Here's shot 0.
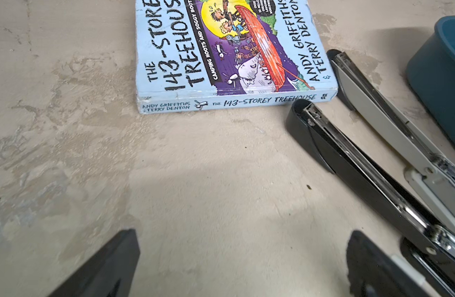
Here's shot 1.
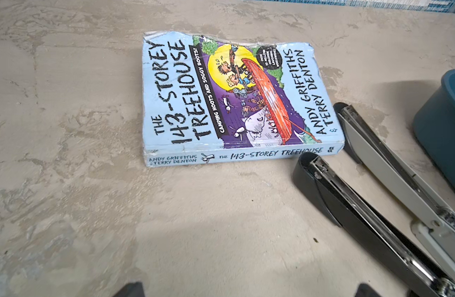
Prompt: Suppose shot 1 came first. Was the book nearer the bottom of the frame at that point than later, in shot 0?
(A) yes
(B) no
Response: A

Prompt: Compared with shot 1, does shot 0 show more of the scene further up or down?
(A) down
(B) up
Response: A

